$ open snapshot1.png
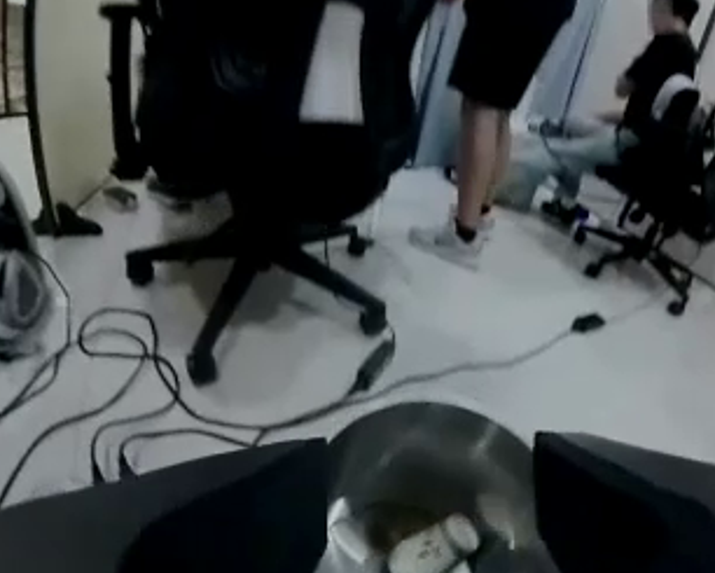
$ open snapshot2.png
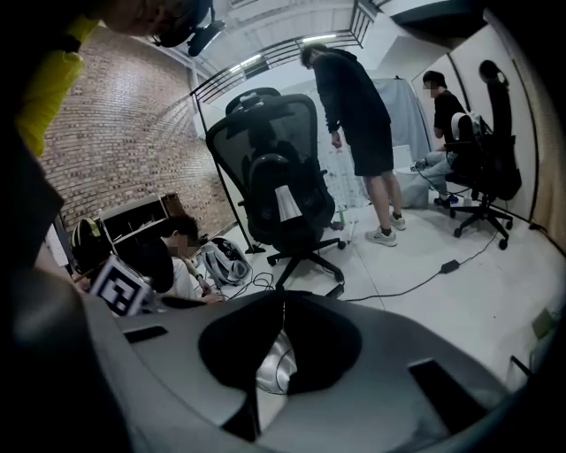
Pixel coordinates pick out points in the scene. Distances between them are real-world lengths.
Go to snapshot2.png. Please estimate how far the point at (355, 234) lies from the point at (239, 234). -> 1989 mm
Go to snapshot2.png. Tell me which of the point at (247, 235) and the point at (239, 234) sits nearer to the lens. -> the point at (247, 235)
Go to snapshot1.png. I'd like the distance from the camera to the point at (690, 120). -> 846 mm
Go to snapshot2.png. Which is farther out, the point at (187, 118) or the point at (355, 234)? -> the point at (187, 118)
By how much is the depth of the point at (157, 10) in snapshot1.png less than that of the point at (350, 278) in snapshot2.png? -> 345 mm
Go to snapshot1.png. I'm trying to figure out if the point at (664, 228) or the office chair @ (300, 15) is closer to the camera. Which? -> the office chair @ (300, 15)
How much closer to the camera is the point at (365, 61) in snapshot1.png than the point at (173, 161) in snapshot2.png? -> 1384 mm
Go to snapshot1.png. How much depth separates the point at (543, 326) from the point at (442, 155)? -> 1056 mm
